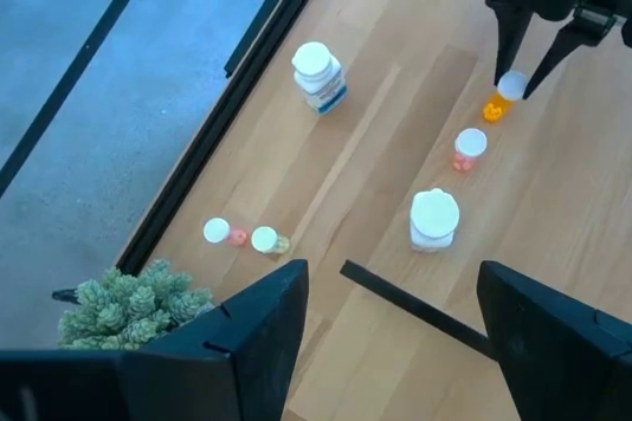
To approach the plant seen at (133, 308) from the side away from the small white-capped bottle seen at (320, 72), do I come in from the right or left, in the camera view?
1: right
2: left
2

Keeping the small white-capped bottle seen at (320, 72) visible while masking the plant seen at (133, 308), from which side of the image should a card slide in: right or left?
1: right
2: left
2

